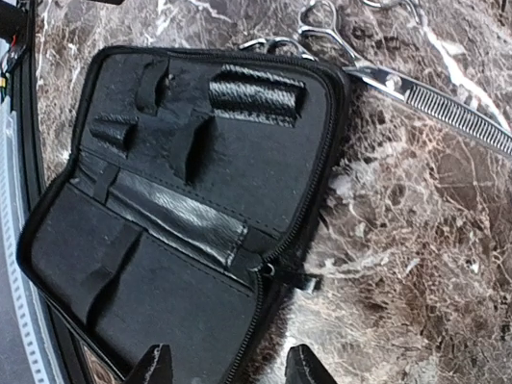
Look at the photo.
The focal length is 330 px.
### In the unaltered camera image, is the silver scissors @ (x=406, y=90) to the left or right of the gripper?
right

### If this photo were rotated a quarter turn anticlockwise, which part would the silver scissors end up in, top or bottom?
top

